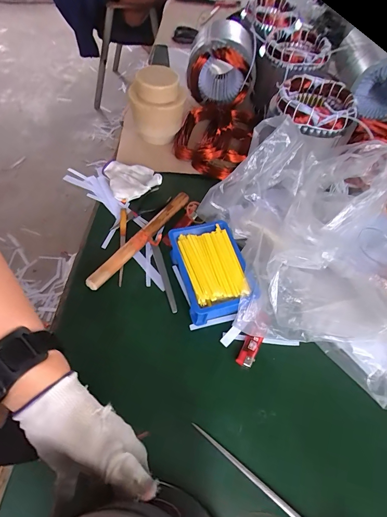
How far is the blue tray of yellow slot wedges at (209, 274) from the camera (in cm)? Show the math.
Endpoints: (196, 225), (225, 317)
Actual size ≈ 14.7 cm
Size in pixels = √((225 - 196)² + (317 - 225)²) = 96 px
Focal length ≈ 300 px
Distance from the camera = focal length × actual size / size in pixels = 300 × 14.7 / 96 = 45.9 cm
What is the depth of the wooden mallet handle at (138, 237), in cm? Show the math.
Endpoints: (88, 288), (187, 196)
Actual size ≈ 22.5 cm
Size in pixels = √((187 - 88)² + (288 - 196)²) = 135 px
Distance from the camera = focal length × actual size / size in pixels = 300 × 22.5 / 135 = 50.0 cm
